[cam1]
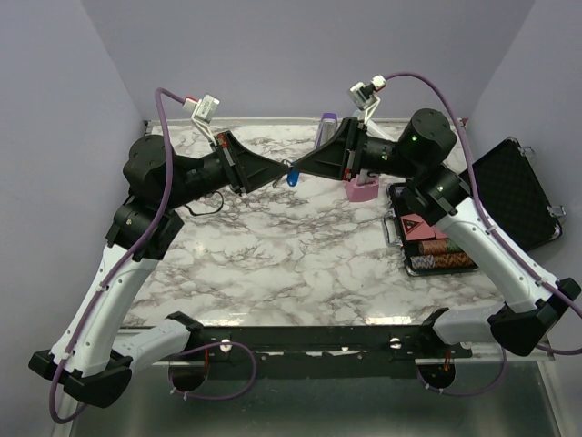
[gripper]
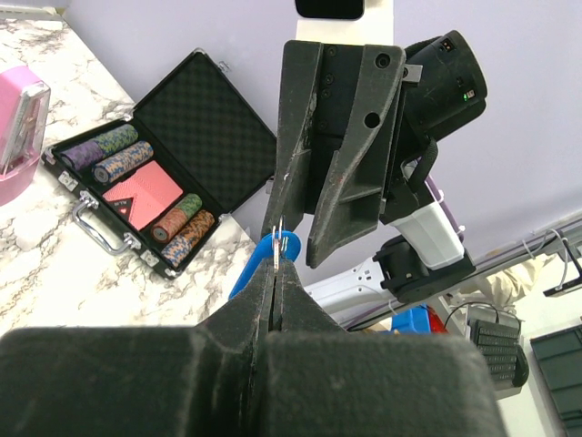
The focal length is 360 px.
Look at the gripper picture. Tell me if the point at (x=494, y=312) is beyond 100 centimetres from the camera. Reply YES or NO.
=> NO
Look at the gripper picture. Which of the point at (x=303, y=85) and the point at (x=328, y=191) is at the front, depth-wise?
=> the point at (x=328, y=191)
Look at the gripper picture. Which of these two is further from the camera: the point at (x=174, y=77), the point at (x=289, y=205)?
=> the point at (x=174, y=77)
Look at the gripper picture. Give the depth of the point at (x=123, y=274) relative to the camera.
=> 60.1 centimetres
